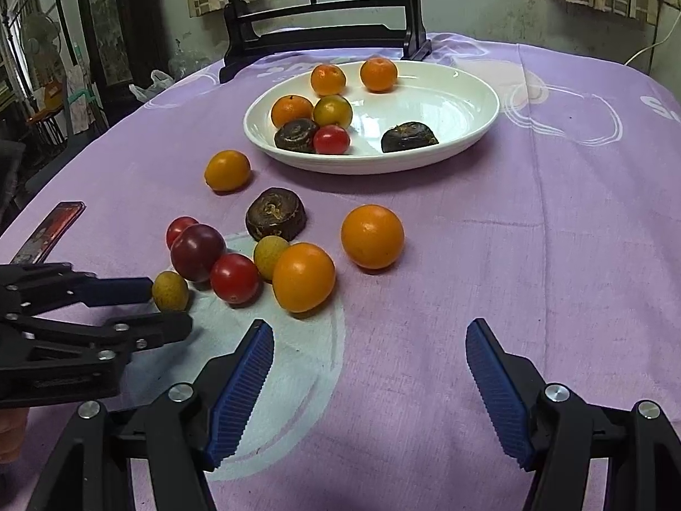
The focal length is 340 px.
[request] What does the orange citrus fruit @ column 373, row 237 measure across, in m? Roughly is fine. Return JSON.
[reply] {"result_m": 0.04}
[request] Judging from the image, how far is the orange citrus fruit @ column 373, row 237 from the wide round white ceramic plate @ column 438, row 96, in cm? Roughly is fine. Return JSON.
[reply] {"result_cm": 25}
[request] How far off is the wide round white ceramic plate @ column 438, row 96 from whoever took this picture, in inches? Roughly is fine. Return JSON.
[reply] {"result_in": 15}
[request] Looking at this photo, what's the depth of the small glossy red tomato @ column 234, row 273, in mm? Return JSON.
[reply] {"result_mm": 189}
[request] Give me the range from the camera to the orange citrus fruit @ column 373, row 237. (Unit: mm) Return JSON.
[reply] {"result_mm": 193}
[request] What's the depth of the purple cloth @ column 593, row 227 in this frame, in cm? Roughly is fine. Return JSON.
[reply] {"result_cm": 21}
